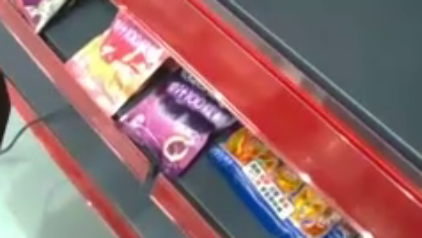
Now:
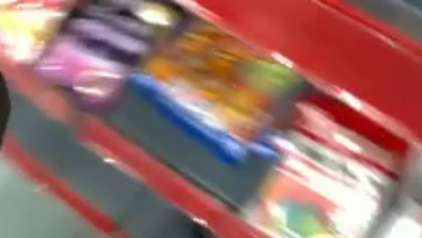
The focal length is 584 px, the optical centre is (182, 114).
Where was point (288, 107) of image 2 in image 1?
hidden
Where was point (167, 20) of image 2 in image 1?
hidden
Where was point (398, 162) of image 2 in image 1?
out of view
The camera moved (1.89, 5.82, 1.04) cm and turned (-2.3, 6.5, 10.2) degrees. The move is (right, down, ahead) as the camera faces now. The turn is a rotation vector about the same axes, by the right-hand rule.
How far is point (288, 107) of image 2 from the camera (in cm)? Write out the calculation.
In image 1: hidden, so can't triangulate
Depth by eye ≈ 63.7 cm
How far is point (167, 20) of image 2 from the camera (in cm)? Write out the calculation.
In image 1: hidden, so can't triangulate
Depth by eye ≈ 70.9 cm
